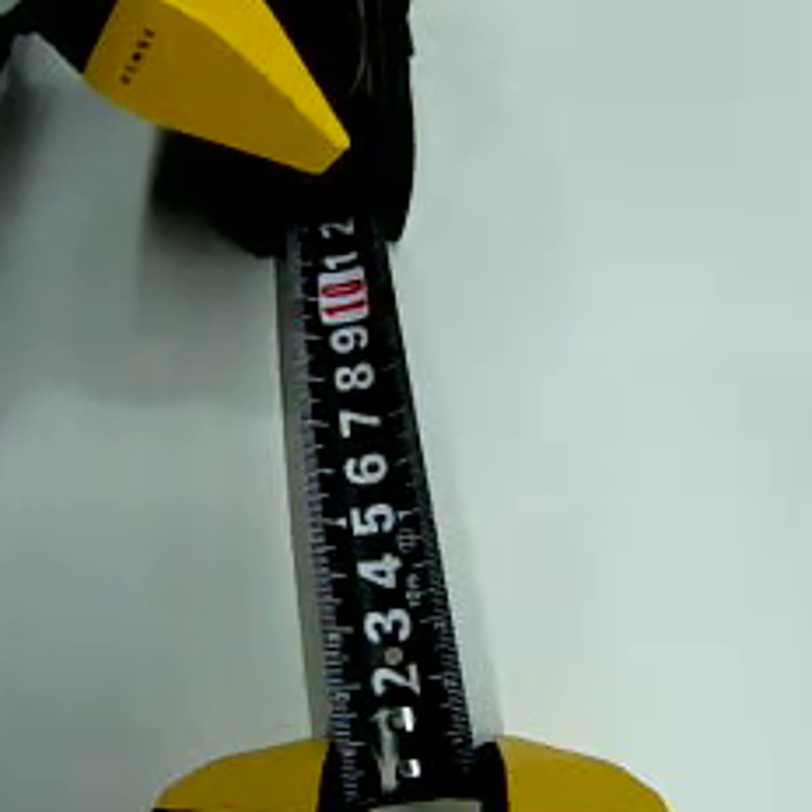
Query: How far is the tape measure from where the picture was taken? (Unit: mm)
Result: 121 mm, roughly.
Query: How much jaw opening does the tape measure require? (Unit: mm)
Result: It's about 23 mm across.
